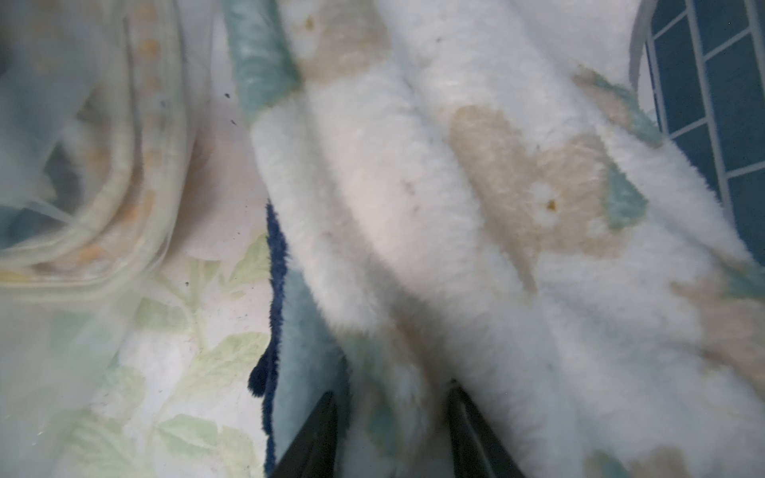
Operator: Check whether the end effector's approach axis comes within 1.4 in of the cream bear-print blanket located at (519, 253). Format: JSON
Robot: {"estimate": false}
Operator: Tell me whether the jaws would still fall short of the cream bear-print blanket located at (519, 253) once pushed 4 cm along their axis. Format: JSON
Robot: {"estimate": false}
